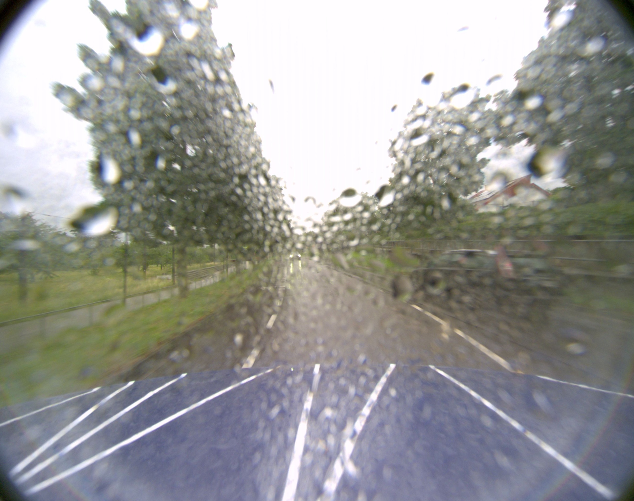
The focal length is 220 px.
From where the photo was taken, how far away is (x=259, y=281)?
1281cm

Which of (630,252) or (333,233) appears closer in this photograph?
(630,252)

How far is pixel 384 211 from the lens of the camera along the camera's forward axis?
112 feet

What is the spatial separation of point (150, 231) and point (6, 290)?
84.1 feet

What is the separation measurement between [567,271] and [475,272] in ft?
5.17

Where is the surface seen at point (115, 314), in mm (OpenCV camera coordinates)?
(-11294, 3441, 12426)

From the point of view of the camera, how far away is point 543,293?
3.85 meters

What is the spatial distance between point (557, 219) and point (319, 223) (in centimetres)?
4355

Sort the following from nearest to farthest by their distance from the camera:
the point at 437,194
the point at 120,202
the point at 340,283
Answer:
the point at 120,202, the point at 340,283, the point at 437,194

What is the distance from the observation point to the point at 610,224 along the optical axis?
7.34m

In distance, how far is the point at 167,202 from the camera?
6.03 meters

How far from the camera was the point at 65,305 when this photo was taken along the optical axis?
13.0 m

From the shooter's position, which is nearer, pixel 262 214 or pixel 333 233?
pixel 262 214

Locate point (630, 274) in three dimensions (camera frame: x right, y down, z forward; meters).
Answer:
(9.29, 0.65, 6.63)

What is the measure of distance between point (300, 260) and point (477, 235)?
2455 cm

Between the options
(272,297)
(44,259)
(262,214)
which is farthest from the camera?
(44,259)

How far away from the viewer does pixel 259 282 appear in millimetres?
12607

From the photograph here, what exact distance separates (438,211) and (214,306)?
1767 centimetres

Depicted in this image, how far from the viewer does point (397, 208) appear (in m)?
30.7

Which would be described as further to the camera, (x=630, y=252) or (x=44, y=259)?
(x=44, y=259)

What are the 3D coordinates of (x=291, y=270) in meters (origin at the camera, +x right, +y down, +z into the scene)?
(-2.22, 1.48, 18.68)

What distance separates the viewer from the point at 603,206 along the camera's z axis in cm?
834

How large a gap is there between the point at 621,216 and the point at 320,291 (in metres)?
10.3
